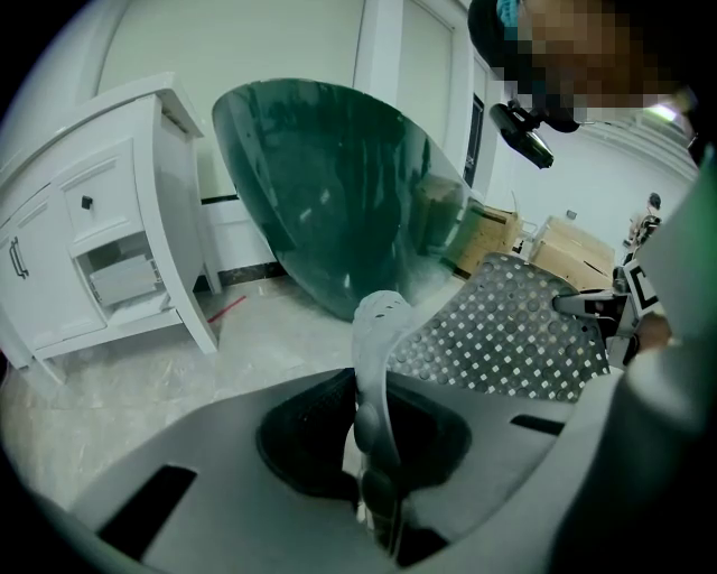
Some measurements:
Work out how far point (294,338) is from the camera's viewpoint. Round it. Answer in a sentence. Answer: The z-distance from the camera to point (294,338) is 0.42 m.
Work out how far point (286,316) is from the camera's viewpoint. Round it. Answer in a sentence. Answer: The z-distance from the camera to point (286,316) is 0.48 m.
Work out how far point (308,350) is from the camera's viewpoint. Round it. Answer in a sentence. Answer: The z-distance from the camera to point (308,350) is 0.39 m.
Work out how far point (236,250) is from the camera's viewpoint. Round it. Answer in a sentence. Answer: The z-distance from the camera to point (236,250) is 0.67 m.
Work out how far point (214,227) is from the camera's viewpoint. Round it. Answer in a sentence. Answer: The z-distance from the camera to point (214,227) is 0.59 m.
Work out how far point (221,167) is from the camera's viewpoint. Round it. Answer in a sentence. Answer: The z-distance from the camera to point (221,167) is 0.50 m.
